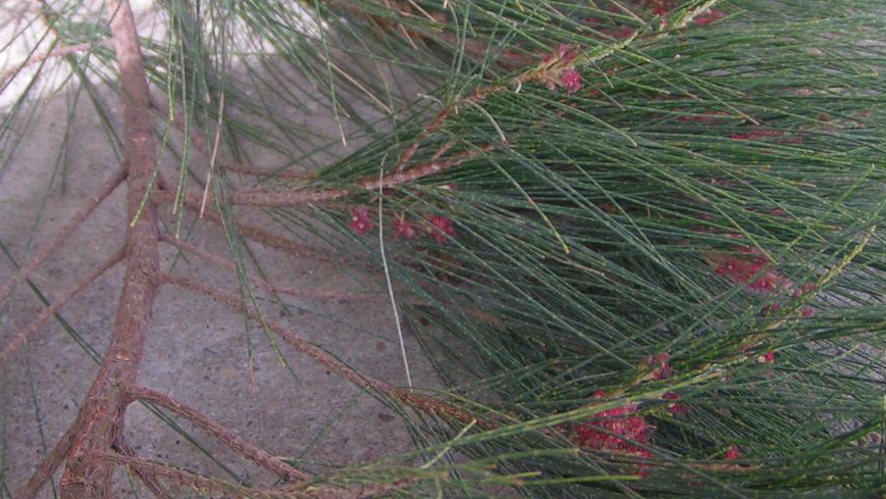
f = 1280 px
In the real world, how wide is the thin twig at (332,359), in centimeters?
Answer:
0.3
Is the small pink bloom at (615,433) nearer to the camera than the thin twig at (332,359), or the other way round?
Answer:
small pink bloom
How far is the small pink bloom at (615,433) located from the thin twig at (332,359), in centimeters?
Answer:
8.2
